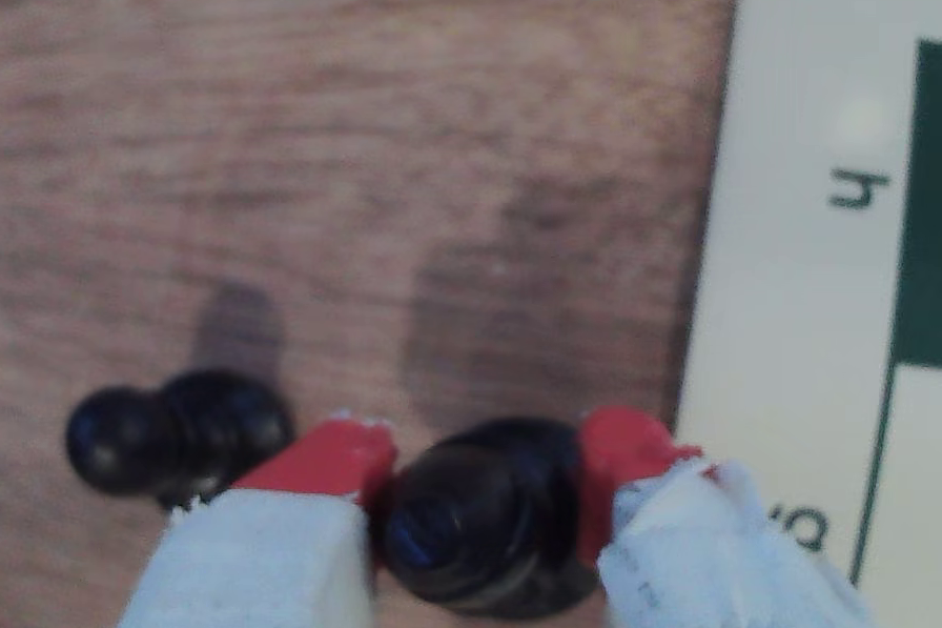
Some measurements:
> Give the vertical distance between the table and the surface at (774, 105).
It's 0.0 cm up.
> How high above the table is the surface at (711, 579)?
It's 4.6 cm up.
